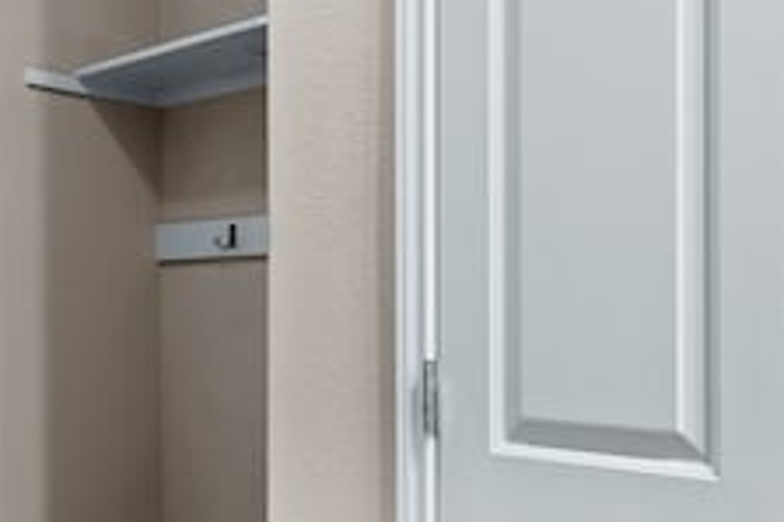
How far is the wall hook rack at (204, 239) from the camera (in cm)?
279.3
